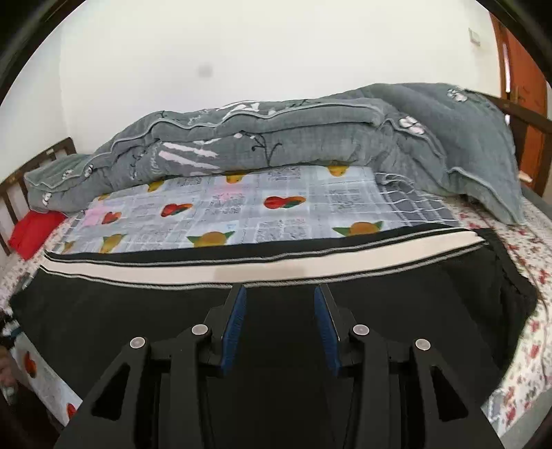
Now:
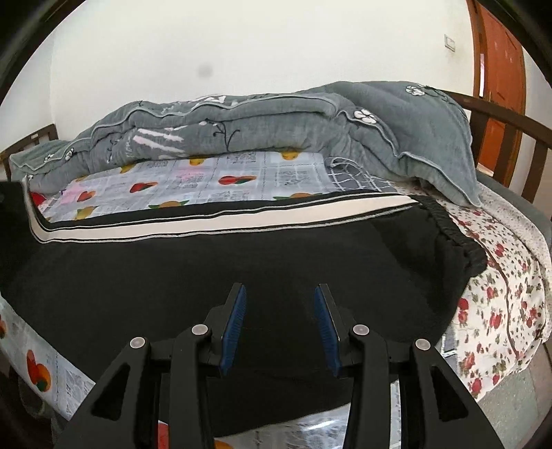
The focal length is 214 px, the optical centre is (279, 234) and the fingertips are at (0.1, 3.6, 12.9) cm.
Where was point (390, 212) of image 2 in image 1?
[460, 254]
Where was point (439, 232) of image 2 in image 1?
[503, 277]
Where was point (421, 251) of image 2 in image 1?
[490, 301]
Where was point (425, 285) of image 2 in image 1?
[492, 339]
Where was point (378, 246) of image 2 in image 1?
[451, 295]
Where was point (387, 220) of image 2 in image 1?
[457, 262]
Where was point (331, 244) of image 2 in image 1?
[402, 291]
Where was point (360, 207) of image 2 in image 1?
[430, 247]
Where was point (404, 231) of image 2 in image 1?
[475, 279]
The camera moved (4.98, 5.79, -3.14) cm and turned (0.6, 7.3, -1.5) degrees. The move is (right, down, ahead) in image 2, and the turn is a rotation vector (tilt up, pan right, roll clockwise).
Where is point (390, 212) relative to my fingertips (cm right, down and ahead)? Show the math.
Match in image 1: (460, 254)
Lens distortion: too large to triangulate
Depth: about 24.1 cm
Right of the camera: about 13.9 cm
Down from the camera: about -2.7 cm
Offset = (right, down, depth) - fingertips = (13.9, -2.7, 24.1) - (0.1, 3.6, 12.9) = (13.8, -6.3, 11.2) cm
Between the fingers? no
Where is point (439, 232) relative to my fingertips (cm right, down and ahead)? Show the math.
Match in image 1: (503, 277)
Lens distortion: too large to triangulate
Depth: about 19.2 cm
Right of the camera: about 18.0 cm
Down from the camera: about -0.2 cm
Offset = (right, down, depth) - fingertips = (18.0, -0.2, 19.2) - (0.1, 3.6, 12.9) = (17.9, -3.8, 6.3) cm
Between the fingers? no
